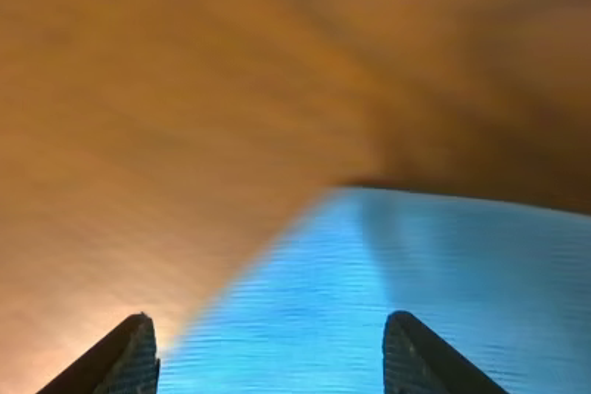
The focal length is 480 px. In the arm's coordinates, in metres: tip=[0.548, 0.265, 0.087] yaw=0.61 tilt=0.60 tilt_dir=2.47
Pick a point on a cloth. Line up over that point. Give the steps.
Cloth: pixel (578, 301)
Spot straight below the gripper: (309, 297)
Gap right in the image ~ 0.095 m
Gap up in the image ~ 0.002 m
Image right, in the arm's axes = (cos(yaw), sin(yaw)) = (cos(0.61), sin(0.61)) = (0.820, 0.573)
Image up, in the arm's axes = (-sin(yaw), cos(yaw)) = (-0.573, 0.820)
Move = gap right * image right + gap up * image up = 0.095 * (0.820, 0.573) + 0.002 * (-0.573, 0.820) = (0.077, 0.056) m
Goal = tip + move = (0.548, 0.265) + (0.077, 0.056) = (0.625, 0.321) m
Length of the move = sqrt(0.077**2 + 0.056**2) = 0.095 m
Lined up already (within 0.02 m)? 0.095 >= 0.02, so no
